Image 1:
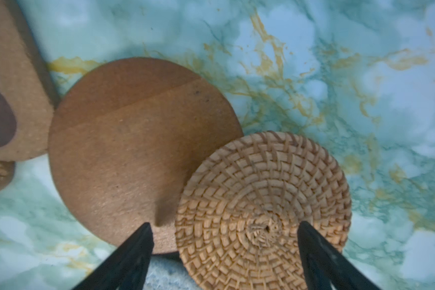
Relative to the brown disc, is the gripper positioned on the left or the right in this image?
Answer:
right
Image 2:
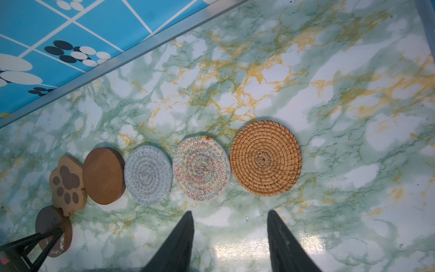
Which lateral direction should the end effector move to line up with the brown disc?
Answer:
left
